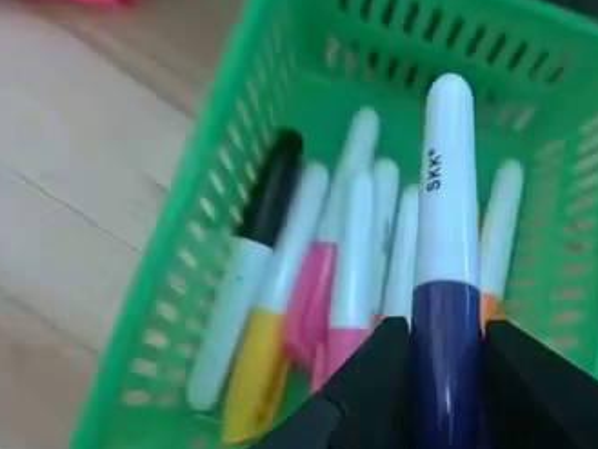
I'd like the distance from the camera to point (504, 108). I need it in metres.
0.200 m
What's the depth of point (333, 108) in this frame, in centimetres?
20.8 cm
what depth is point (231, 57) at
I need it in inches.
6.0 in
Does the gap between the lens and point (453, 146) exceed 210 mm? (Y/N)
N
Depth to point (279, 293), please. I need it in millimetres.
179 mm
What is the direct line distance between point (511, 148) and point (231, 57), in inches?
4.3 in
